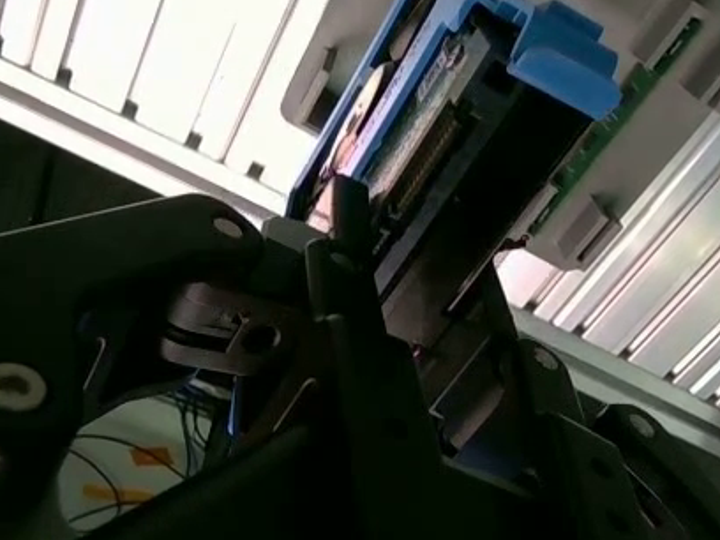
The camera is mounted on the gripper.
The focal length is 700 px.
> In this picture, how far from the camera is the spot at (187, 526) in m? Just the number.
0.067
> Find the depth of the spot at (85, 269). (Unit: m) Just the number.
0.088
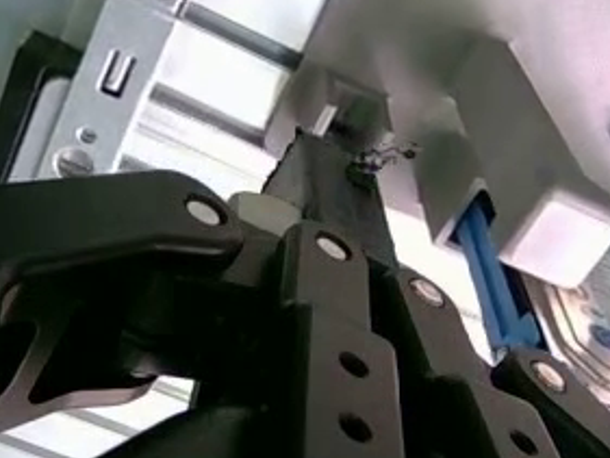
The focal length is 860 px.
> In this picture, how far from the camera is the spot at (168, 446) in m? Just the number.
0.081
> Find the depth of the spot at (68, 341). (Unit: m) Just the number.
0.105
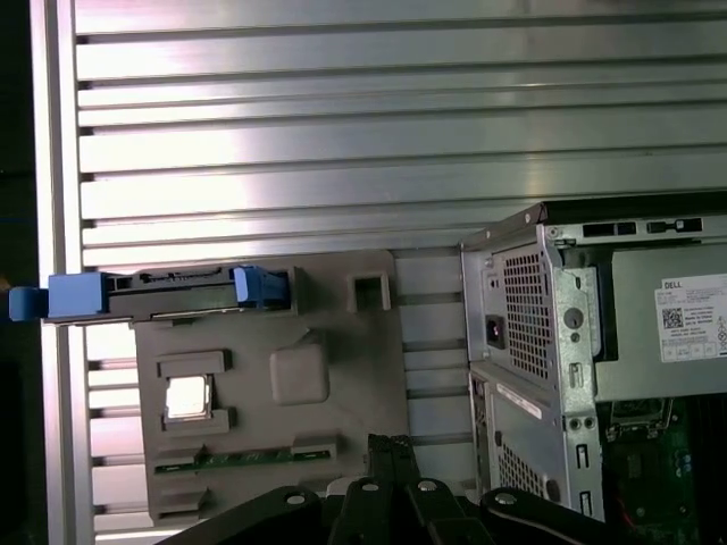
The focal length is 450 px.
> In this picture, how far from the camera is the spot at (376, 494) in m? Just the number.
0.108
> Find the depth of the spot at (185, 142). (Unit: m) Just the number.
0.380
